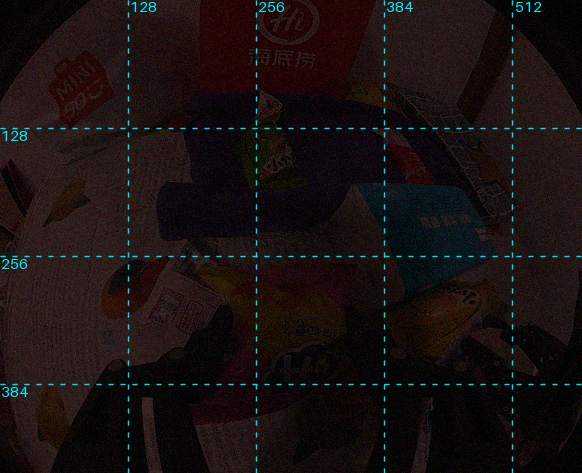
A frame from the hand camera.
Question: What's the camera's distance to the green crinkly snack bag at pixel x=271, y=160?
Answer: 17.5 cm from the camera.

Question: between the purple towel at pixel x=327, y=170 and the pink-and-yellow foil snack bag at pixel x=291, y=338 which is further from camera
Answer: That would be the purple towel.

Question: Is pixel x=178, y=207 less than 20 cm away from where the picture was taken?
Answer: yep

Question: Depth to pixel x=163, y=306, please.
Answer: 12.0 cm.

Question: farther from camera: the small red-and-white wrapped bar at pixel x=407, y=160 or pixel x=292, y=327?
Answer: Farther: the small red-and-white wrapped bar at pixel x=407, y=160

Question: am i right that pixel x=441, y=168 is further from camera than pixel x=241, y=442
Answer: yep

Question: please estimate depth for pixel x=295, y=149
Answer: Approximately 23.9 cm.

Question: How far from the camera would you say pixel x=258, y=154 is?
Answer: Close to 17.2 cm.

